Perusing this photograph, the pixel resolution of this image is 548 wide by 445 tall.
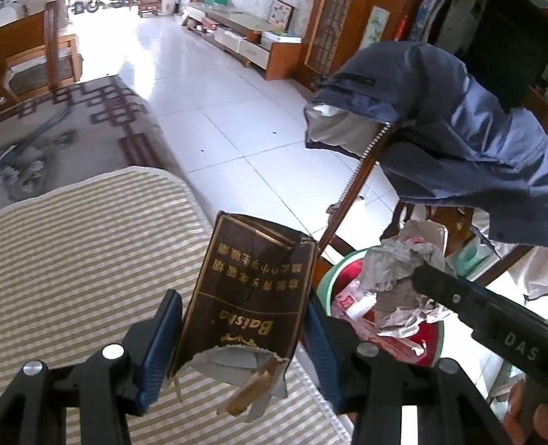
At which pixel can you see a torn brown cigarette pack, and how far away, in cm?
[249,299], 11.4 cm

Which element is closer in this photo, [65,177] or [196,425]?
[196,425]

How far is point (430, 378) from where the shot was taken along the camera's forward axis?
65 millimetres

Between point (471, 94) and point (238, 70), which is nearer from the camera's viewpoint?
point (471, 94)

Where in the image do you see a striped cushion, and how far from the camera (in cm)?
[34,303], 20.8 cm

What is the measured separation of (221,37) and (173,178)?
288.4 centimetres

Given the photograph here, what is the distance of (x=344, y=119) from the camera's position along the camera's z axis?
589mm

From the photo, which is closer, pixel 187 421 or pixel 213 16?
pixel 187 421

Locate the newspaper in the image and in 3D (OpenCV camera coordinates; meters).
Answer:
(398, 261), at (0.087, 0.027, 0.184)

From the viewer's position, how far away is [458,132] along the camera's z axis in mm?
377

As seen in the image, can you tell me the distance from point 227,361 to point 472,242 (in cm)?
169.7

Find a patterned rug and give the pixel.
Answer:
(24, 145)

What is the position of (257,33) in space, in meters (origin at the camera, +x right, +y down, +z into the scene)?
(-0.107, -1.725, 2.211)

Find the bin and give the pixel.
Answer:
[337,275]

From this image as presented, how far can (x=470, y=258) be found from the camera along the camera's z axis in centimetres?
136.3

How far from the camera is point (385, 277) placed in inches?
7.39

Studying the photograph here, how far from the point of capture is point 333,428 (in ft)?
0.69

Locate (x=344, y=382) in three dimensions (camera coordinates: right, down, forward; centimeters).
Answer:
(2.0, 4.3, 6.7)

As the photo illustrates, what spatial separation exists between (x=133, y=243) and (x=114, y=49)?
3223mm

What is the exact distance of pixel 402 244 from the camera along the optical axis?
19.0 cm

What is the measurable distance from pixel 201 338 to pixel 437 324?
0.47 m

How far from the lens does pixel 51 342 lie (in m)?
0.19
